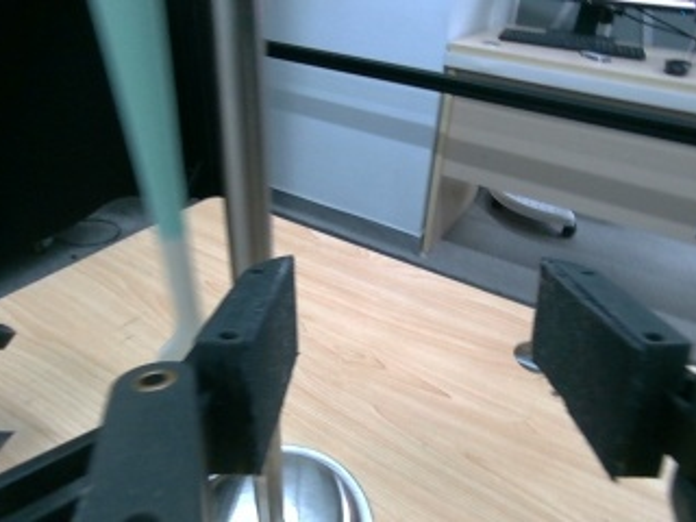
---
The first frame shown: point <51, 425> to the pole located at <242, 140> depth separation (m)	0.25
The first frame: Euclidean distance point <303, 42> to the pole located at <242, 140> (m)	1.60
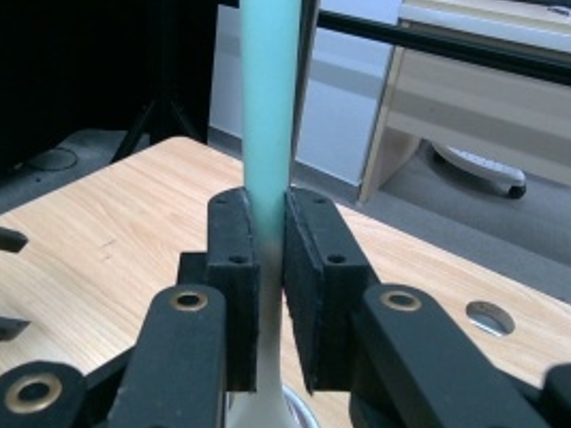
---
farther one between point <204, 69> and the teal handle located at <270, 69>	point <204, 69>
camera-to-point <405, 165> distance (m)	2.12
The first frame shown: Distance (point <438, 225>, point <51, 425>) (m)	1.51
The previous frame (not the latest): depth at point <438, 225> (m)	1.78
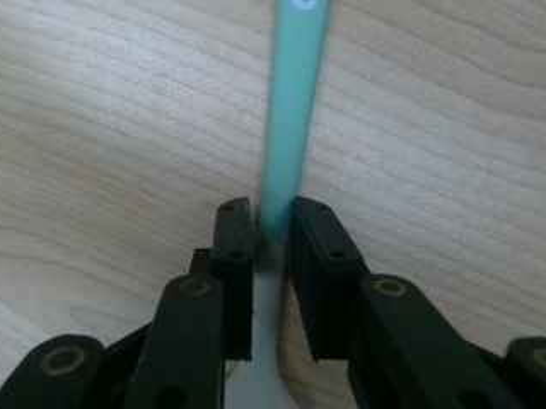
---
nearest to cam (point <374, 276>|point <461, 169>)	point <374, 276>
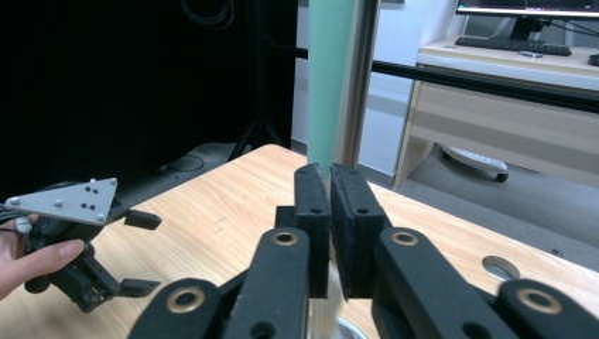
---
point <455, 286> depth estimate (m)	0.05
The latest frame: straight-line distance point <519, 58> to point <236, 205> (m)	1.25
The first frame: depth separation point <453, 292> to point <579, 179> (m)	0.76
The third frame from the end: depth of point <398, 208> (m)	1.83
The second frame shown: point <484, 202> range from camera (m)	1.95
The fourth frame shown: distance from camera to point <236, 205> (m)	0.57
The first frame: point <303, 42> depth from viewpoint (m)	1.61
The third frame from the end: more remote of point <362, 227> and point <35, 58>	point <35, 58>
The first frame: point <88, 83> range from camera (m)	1.52
